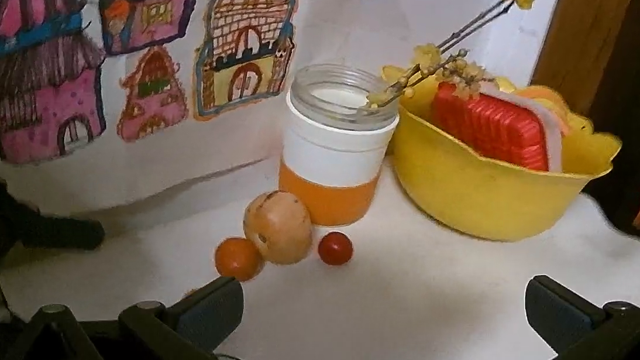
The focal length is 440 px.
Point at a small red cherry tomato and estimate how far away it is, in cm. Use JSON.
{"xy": [335, 250], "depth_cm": 30.5}
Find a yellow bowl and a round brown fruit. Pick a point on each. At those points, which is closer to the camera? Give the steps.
Yellow bowl: pixel (481, 196), depth ≈ 32.3 cm
Round brown fruit: pixel (277, 220), depth ≈ 27.5 cm
Compare the depths: 27.5 < 32.3
Closer: round brown fruit
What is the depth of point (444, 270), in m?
0.33
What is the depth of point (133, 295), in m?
0.24
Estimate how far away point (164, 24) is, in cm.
22.3
